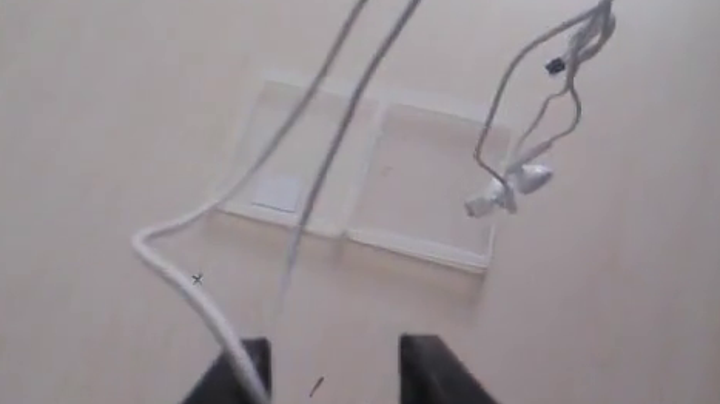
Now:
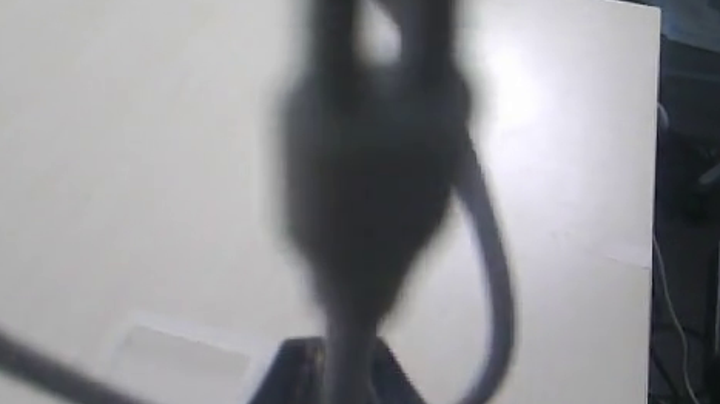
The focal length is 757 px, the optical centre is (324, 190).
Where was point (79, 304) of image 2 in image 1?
[214, 65]
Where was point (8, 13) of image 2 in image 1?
out of view
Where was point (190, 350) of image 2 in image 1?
[319, 100]
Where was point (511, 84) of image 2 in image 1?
out of view
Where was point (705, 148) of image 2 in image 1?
out of view
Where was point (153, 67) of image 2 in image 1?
out of view
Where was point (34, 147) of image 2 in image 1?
out of view
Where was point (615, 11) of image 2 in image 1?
out of view
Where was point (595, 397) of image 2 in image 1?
out of view
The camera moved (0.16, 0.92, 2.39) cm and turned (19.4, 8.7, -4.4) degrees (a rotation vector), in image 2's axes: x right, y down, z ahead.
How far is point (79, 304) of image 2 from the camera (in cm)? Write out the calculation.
Same point in image 1: (214, 65)
Lens distortion: small
Without the rotation = (214, 65) rotated by (-19.4, -8.7, 4.4) degrees = (92, 311)
Shift in x = 92 - 79 = 13 px
Pixels from centre = 92 - 324 = -232 px
Depth = (focal length * move right - pixels from centre * move ahead) / shift = (757 * 0.16 - (-232) * 2.39) / 13 = (121.12 - (-554.48)) / 13 = 675.6 / 13 = 52.0 cm
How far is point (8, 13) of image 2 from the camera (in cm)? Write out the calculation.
Same point in image 1: out of view, so can't triangulate
Estimated depth ~ 80.7 cm
